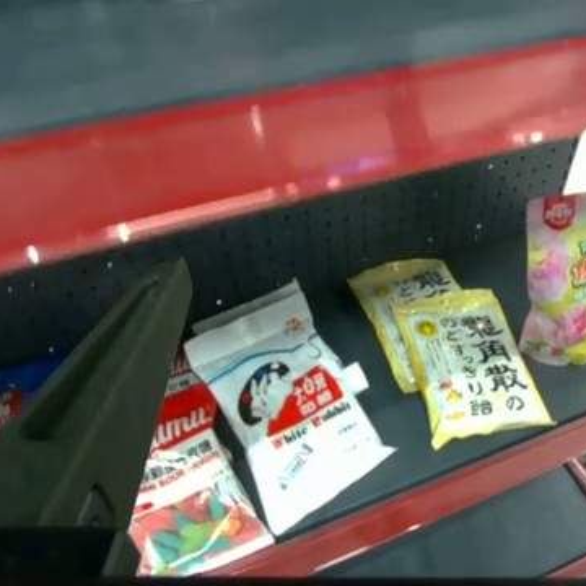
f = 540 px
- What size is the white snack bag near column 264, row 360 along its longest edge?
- about 211 mm
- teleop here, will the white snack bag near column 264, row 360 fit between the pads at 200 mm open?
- yep
